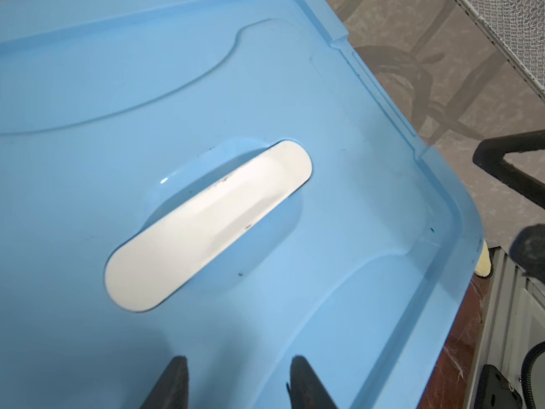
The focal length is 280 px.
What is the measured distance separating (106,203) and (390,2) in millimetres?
505

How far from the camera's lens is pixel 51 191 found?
0.094 m

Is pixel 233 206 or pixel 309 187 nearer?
pixel 233 206

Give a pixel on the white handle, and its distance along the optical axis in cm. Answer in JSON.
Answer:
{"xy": [209, 226], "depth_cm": 11.6}

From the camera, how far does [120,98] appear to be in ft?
0.393

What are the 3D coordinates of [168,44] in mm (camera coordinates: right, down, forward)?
(-54, -77, 142)

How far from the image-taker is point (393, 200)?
0.184m

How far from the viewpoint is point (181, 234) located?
11.0cm

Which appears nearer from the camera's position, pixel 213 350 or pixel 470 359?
pixel 213 350

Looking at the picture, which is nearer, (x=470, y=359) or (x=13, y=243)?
(x=13, y=243)

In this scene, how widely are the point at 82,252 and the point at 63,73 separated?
73 mm

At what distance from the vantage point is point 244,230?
12.3 cm

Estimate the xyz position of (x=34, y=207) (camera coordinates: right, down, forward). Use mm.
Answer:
(-83, 1, 90)

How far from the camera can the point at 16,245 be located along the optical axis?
0.084 meters

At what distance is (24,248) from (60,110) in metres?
0.053

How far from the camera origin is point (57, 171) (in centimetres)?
9.7

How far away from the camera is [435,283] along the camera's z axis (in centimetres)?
17.2

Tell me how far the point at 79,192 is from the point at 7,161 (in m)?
0.025
